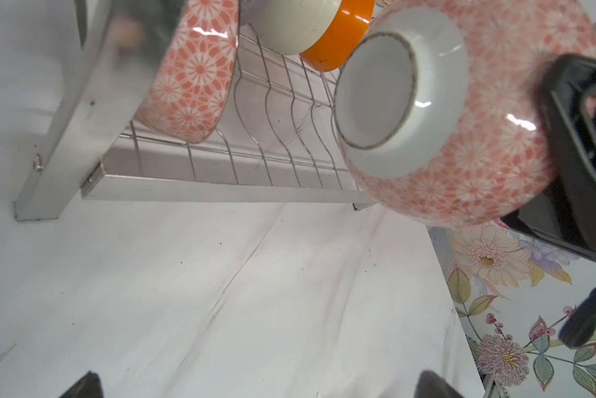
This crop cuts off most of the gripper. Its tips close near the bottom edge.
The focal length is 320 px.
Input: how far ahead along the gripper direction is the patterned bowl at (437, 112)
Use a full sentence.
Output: Depth-wise, along the approach, the patterned bowl at (437, 112) lies in front of the fingers by 6.9 cm.
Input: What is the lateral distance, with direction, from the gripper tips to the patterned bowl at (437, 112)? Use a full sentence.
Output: Measured sideways from the fingers, the position of the patterned bowl at (437, 112) is 7.3 cm to the right.
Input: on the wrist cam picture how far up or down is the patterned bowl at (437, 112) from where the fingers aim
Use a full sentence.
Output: Measured in the wrist cam image, the patterned bowl at (437, 112)'s vertical distance from the end effector's aim line is 6.3 cm up.
